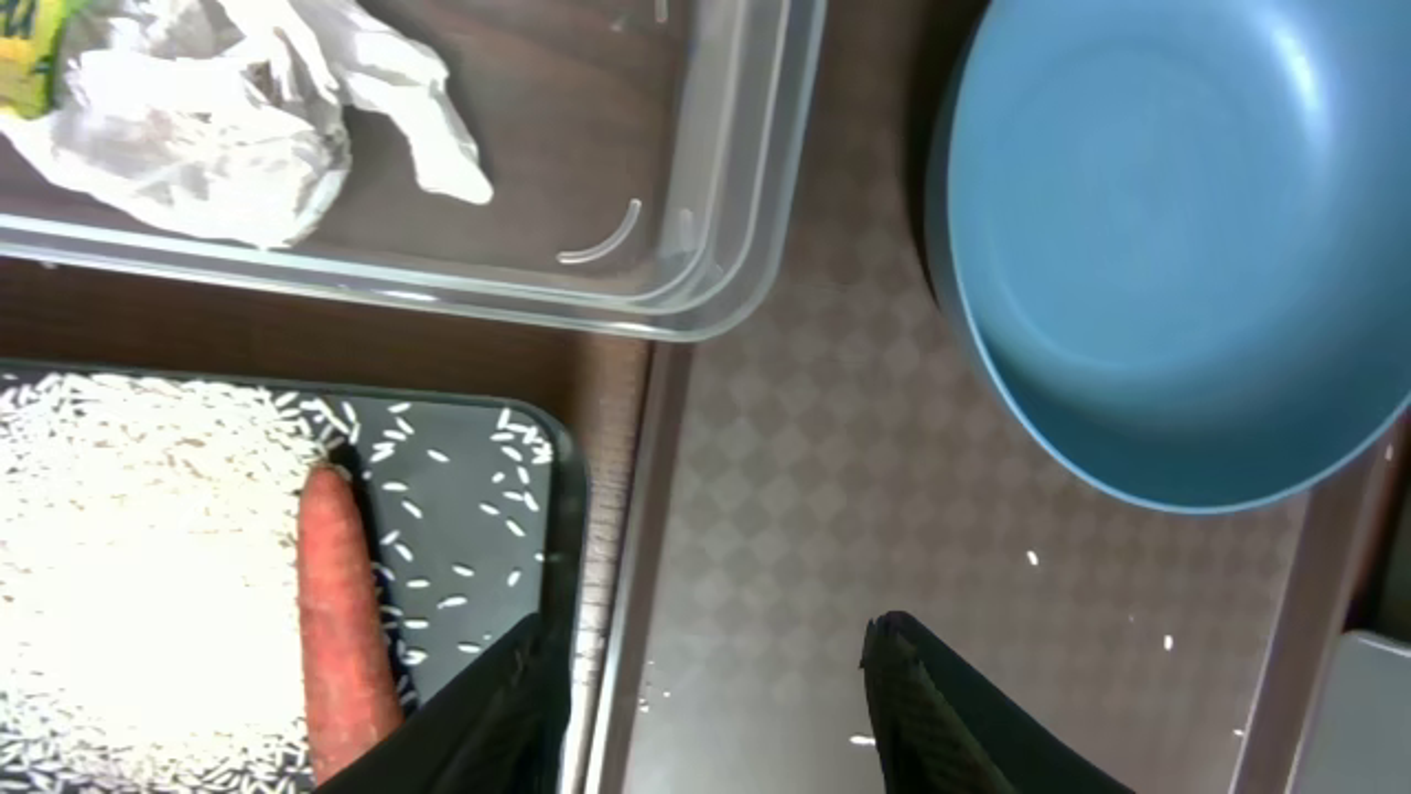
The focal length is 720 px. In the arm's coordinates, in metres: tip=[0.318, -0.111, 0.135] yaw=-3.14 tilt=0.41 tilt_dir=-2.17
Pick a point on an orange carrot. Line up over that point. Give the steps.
Orange carrot: at (349, 691)
Spot straight below the gripper: (603, 451)
Gap right in the image: about -0.074 m
Gap up in the image: about -0.063 m
Image right, in the arm's axes = (cos(yaw), sin(yaw)) = (cos(-3.14), sin(-3.14)) = (-1.000, -0.002)
Image up, in the arm's axes = (-sin(yaw), cos(yaw)) = (0.002, -1.000)
Move = gap right * image right + gap up * image up = -0.074 * (-1.000, -0.002) + (-0.063) * (0.002, -1.000) = (0.074, 0.063) m
Target = tip + move = (0.318, -0.111) + (0.074, 0.063) = (0.392, -0.048) m
Distance to move = sqrt(0.074^2 + 0.063^2) = 0.097 m
Already lined up (within 0.02 m)? 0.097 >= 0.02, so no
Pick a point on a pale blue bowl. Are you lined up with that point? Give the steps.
Pale blue bowl: at (1173, 287)
Spot straight below the gripper: (603, 451)
Gap right in the image: about 0.213 m
Gap up in the image: about 0.057 m
Image right, in the arm's axes = (cos(yaw), sin(yaw)) = (cos(-3.14), sin(-3.14)) = (-1.000, -0.002)
Image up, in the arm's axes = (-sin(yaw), cos(yaw)) = (0.002, -1.000)
Move = gap right * image right + gap up * image up = 0.213 * (-1.000, -0.002) + 0.057 * (0.002, -1.000) = (-0.213, -0.057) m
Target = tip + move = (0.318, -0.111) + (-0.213, -0.057) = (0.105, -0.168) m
Distance to move = sqrt((-0.213)^2 + (-0.057)^2) = 0.220 m
Lined up (within 0.02 m)? 0.220 >= 0.02, so no
